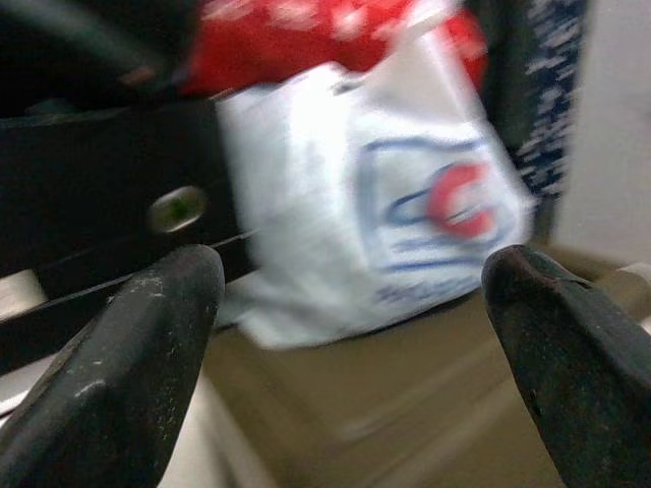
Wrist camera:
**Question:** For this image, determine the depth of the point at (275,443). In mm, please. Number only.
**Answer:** 244

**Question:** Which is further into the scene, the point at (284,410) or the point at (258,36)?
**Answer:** point at (258,36)

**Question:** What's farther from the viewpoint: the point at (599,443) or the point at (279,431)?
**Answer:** point at (279,431)

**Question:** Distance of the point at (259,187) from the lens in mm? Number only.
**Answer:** 300

